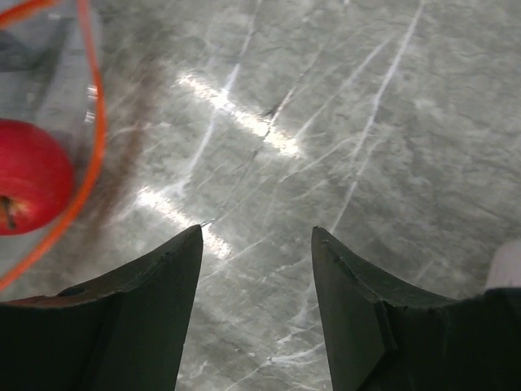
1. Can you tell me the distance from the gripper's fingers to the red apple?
0.157 m
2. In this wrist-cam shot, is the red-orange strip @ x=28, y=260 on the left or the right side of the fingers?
left
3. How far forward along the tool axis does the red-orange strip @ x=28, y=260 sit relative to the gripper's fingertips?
0.045 m
